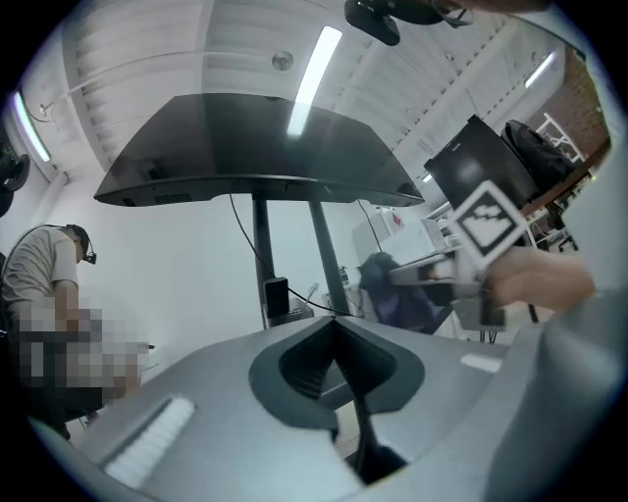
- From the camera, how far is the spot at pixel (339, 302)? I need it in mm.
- Roughly 389 millimeters.
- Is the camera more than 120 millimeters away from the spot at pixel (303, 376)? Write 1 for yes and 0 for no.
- 0
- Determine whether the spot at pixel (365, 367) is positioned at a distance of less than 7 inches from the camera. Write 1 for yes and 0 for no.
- 1
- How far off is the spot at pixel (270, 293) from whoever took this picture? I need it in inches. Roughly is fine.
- I'd say 8 inches.
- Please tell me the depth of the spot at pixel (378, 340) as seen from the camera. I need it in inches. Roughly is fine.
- It's about 3 inches away.
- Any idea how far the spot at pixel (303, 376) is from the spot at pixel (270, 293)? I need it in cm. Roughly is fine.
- Somewhere around 14 centimeters.
